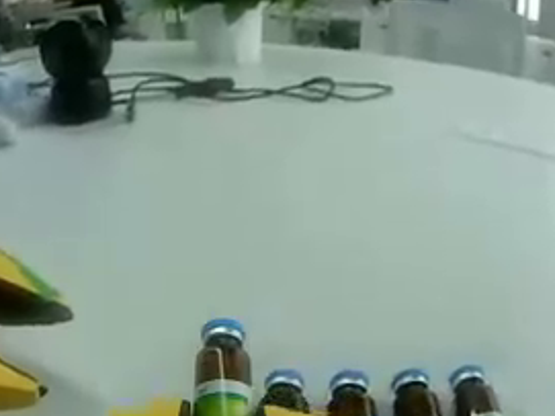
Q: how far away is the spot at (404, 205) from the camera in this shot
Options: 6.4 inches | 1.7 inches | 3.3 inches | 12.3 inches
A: 12.3 inches
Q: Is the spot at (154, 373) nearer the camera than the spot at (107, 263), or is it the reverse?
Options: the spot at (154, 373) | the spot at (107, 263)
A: the spot at (154, 373)
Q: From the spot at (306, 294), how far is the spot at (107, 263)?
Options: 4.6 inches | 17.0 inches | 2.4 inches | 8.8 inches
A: 4.6 inches
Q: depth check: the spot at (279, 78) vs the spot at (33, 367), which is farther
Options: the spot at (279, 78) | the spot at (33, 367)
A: the spot at (279, 78)
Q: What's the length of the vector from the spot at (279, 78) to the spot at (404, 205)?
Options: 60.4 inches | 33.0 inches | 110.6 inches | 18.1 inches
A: 18.1 inches
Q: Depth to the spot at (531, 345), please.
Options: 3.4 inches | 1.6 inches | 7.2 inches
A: 7.2 inches
